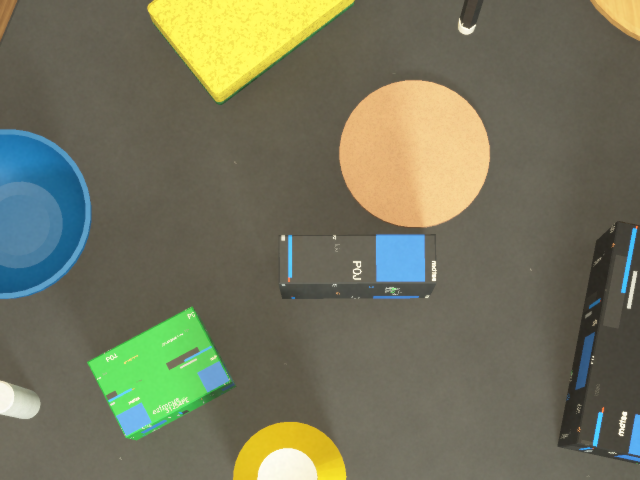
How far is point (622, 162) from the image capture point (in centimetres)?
93.1

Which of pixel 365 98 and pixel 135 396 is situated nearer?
pixel 135 396

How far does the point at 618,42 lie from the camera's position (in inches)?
37.11

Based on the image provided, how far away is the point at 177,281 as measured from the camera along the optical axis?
0.921m

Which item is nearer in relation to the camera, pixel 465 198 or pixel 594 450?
pixel 594 450

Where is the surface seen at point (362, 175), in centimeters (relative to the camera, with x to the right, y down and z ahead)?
(2.6, -3.9, 92.6)

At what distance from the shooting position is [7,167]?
92.0cm

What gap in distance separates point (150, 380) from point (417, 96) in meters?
0.240

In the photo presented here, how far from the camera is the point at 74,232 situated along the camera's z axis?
911 mm

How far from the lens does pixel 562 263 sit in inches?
36.26

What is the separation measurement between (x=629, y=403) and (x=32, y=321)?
1.164ft

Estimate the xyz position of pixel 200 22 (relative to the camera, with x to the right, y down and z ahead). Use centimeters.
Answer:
(-7.2, -13.1, 91.5)

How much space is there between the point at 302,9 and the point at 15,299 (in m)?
0.246

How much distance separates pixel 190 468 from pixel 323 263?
6.08 inches

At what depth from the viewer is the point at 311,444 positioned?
0.796m

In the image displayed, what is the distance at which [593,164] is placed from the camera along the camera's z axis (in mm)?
931

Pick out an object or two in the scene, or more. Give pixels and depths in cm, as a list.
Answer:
- coaster (414,154): 92.8 cm
- box (356,266): 85.1 cm
